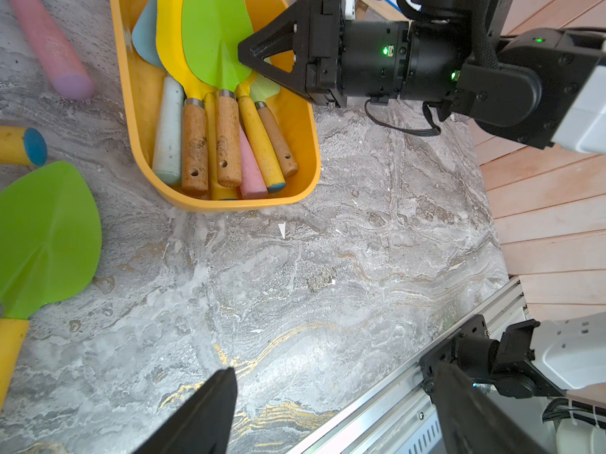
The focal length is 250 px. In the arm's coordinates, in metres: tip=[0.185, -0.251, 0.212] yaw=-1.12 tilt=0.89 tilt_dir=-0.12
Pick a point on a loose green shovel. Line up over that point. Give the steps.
Loose green shovel: pixel (38, 235)
Spot straight below the gripper: (226, 327)
Offset right in the image ~ -0.142 m
Offset up in the image ~ 0.071 m
Image right, in the arm's axes = (cos(yaw), sin(yaw)) = (cos(-1.12), sin(-1.12)) = (0.436, -0.900)
Image up, in the arm's axes = (-sin(yaw), cos(yaw)) = (0.900, 0.436)
Move = offset right * image right + offset up * image up = -0.142 * (0.436, -0.900) + 0.071 * (0.900, 0.436) = (0.002, 0.159) m
Target = tip + move = (0.185, -0.251) + (0.002, 0.159) = (0.187, -0.092) m
Length of the move = sqrt(0.002**2 + 0.159**2) = 0.159 m
Lined up to begin with (within 0.02 m)? 0.159 >= 0.02, so no
